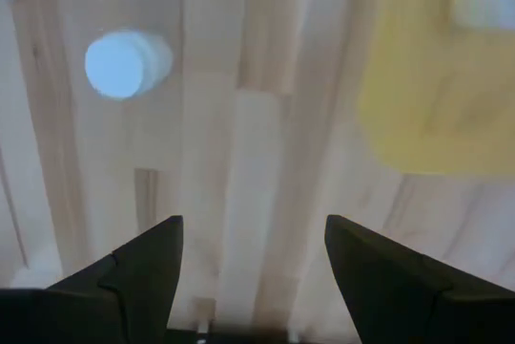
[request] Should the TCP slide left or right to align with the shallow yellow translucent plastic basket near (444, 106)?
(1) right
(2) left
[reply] 1
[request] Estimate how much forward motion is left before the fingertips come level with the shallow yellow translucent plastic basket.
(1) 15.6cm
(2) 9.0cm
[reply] 1
